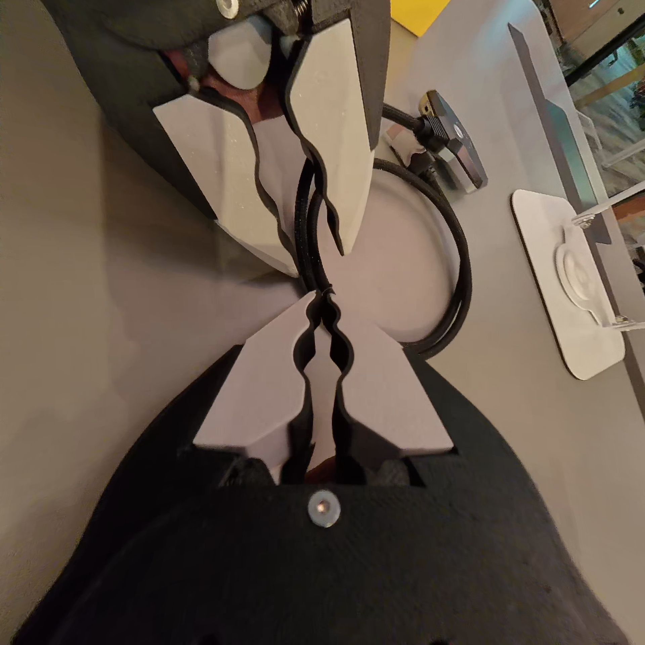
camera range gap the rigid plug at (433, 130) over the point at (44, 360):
4.0 inches
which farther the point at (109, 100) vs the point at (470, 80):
the point at (470, 80)
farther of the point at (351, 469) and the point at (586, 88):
the point at (586, 88)
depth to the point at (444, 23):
13.2 inches
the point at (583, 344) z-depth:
12.1 inches
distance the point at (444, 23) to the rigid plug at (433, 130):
10.4 inches
